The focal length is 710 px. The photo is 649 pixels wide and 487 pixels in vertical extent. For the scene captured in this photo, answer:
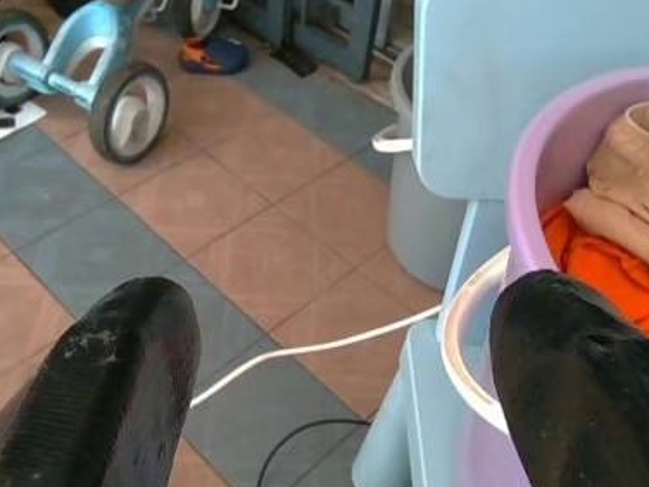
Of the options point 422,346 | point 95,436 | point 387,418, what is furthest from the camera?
point 387,418

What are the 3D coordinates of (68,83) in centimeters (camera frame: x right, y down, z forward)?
(-45.9, -28.5, 124.4)

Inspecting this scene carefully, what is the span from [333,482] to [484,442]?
444 mm

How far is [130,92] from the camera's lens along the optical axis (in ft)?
3.885

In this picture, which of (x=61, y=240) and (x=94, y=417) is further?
(x=61, y=240)

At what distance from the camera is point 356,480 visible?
917 mm

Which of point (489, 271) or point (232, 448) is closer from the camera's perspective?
point (489, 271)

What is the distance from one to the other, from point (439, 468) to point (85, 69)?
3.422ft

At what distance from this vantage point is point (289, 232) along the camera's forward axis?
118.9cm

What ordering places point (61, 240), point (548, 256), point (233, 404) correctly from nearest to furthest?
point (548, 256), point (233, 404), point (61, 240)

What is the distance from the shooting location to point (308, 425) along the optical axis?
3.168ft

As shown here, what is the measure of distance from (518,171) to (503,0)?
0.475ft

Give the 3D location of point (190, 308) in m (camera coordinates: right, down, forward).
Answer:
(-0.020, 0.010, 0.102)

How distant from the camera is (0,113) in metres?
1.326

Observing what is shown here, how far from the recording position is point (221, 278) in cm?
111.1

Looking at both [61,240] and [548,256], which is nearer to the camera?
[548,256]

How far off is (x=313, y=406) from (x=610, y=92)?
648 mm

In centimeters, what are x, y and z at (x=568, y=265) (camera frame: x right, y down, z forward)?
(15.6, 1.4, 45.3)

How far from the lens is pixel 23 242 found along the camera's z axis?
1128mm

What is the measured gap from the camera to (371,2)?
4.434 feet

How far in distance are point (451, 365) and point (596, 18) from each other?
257 mm

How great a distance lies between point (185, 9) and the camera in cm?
146.0

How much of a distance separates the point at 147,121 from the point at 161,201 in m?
0.150
